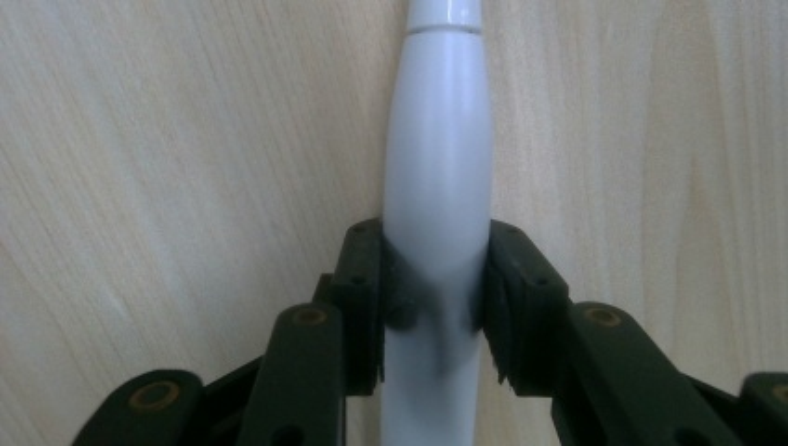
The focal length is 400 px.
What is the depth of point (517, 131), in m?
0.105
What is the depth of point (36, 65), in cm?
9.4
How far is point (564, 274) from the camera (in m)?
0.119
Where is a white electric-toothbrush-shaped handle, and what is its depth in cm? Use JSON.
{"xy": [439, 151], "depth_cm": 8.1}
